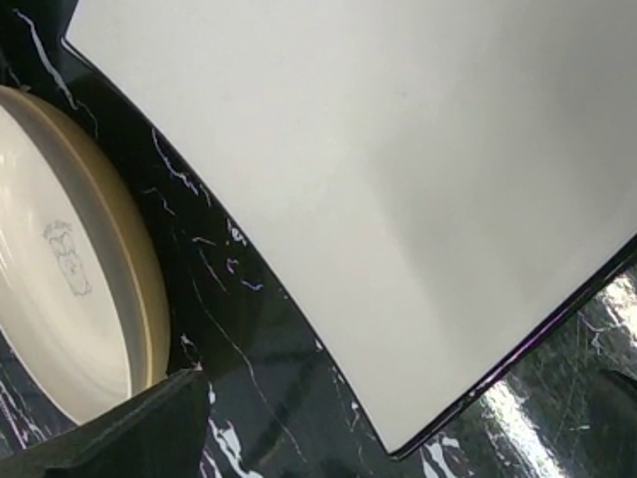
What's the distance from my viewpoint to the point at (617, 29)? (Unit: centimeters) Answer in a sentence.
The distance from the camera to the point at (617, 29) comes out to 16.3 centimeters.
Which of these is closer to the viewer: the point at (605, 275) or the point at (198, 238)? Answer in a sentence.
Checking the point at (605, 275) against the point at (198, 238), the one with less depth is the point at (605, 275).
depth of the point at (504, 403)
(Unit: centimeters) Answer in a sentence.
The point at (504, 403) sits 22.5 centimeters from the camera.
If I'm looking through this camera, how far away is the point at (403, 212)? (Unit: centimeters) Answer in a sentence.
The image puts the point at (403, 212) at a depth of 22.5 centimeters.
I need to know: is the point at (26, 193) nearer the camera than the point at (60, 2) is? (Y/N)
N
